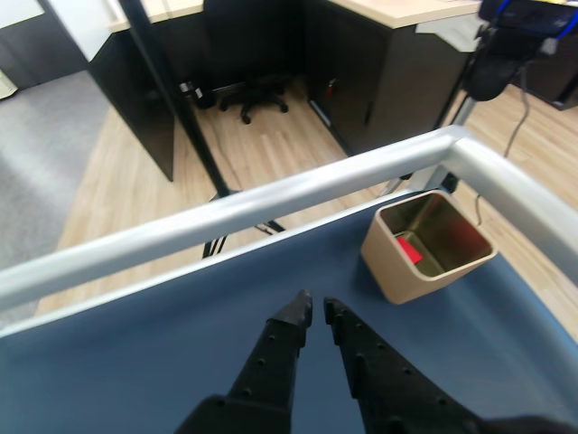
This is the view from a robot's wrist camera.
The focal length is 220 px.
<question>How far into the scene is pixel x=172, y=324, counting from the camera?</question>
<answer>Looks like 27.4 cm.</answer>
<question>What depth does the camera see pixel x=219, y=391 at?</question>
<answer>The camera is 24.0 cm from pixel x=219, y=391.</answer>
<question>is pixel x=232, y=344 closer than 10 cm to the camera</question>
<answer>No</answer>
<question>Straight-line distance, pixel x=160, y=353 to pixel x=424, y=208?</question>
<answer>Around 35.6 cm, point to point.</answer>
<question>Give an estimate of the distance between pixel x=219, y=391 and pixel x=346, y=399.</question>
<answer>Close to 13.5 cm.</answer>
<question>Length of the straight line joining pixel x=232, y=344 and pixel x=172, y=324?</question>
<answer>Just about 8.0 cm.</answer>
